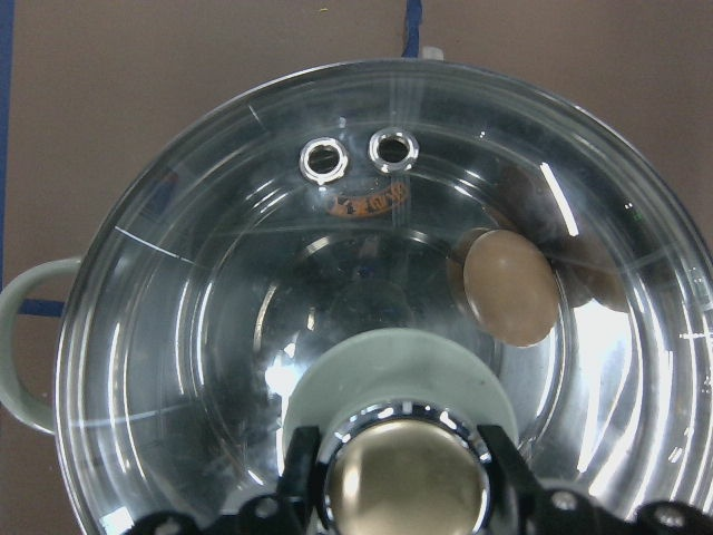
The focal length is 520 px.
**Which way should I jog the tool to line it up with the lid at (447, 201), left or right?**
right

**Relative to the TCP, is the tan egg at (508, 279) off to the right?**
Yep.

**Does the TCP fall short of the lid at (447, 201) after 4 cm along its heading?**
Yep.

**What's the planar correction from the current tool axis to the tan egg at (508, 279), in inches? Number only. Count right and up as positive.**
(2.3, 1.8)

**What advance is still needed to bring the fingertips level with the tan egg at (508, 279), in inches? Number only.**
3.4

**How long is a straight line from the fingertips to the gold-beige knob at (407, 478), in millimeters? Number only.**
31

